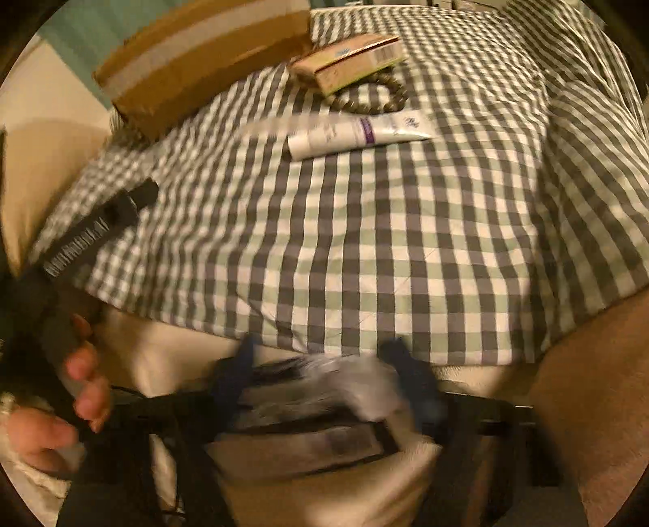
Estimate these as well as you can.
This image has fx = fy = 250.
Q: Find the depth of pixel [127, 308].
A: approximately 174 mm
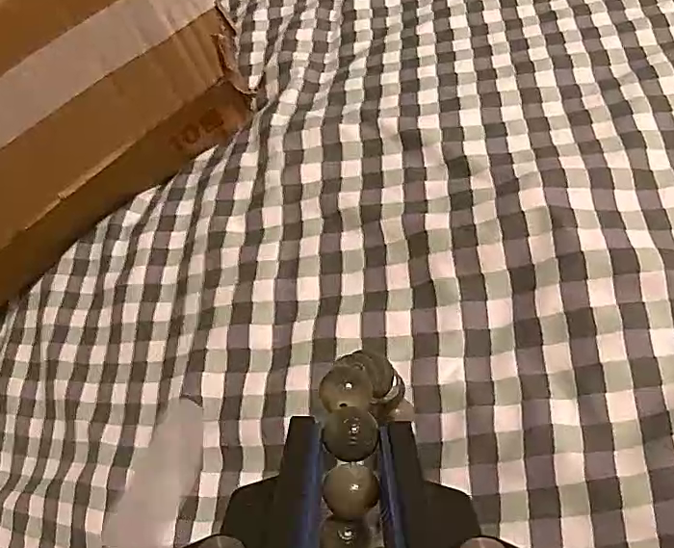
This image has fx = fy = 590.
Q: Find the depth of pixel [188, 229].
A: approximately 288 mm
